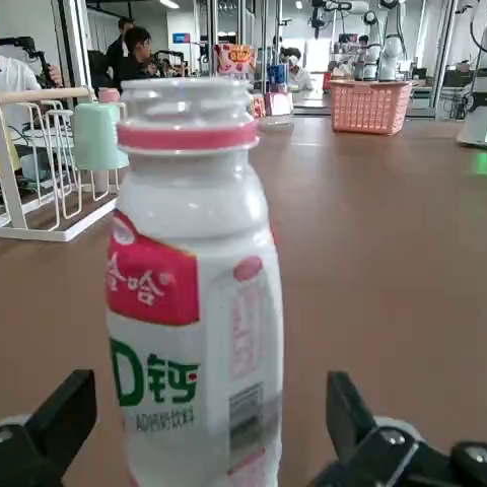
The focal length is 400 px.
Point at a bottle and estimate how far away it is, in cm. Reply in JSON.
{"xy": [194, 279], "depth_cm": 10.9}
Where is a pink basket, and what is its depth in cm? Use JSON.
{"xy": [365, 107], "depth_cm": 137.1}
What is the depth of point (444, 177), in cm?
80.7
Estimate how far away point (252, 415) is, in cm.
13.1
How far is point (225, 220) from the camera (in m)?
0.110
